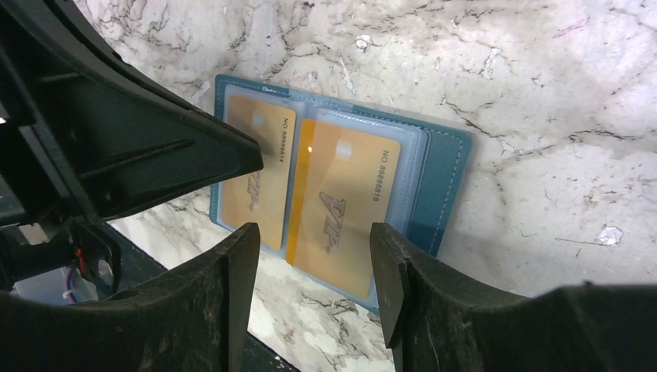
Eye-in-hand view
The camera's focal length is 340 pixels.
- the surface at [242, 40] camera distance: 20.1 centimeters
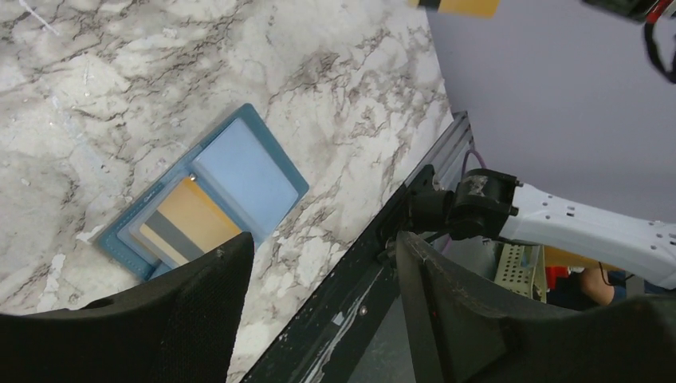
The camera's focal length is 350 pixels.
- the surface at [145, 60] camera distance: 24.7 centimeters
